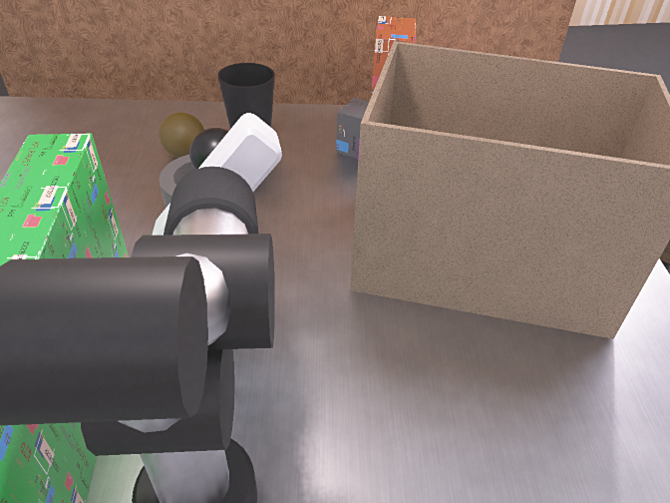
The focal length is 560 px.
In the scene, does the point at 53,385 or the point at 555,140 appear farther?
the point at 555,140

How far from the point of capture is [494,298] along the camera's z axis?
61.6 cm

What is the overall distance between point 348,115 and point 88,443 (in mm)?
607

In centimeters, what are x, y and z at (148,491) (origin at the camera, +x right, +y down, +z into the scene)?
(-14.6, 18.8, 44.5)

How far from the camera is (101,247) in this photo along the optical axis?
541 millimetres

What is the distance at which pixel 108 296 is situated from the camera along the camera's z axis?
22.9 cm

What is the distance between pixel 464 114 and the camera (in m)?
0.690

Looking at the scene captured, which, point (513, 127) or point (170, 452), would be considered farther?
point (513, 127)

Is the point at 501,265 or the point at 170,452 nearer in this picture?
the point at 170,452

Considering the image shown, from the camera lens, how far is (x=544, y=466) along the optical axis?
19.79 inches

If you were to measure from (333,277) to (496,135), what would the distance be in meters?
0.271

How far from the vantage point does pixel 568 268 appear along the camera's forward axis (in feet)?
1.855

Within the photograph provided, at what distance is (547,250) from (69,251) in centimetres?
43.8

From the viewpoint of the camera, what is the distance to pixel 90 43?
1033mm

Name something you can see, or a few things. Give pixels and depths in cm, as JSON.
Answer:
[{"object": "cup", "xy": [247, 96], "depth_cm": 80.4}, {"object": "ball", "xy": [178, 133], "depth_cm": 80.8}]

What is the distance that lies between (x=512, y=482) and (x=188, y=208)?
362 mm

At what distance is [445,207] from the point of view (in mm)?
551

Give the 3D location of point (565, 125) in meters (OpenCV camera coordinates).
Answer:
(0.279, -0.152, 0.668)
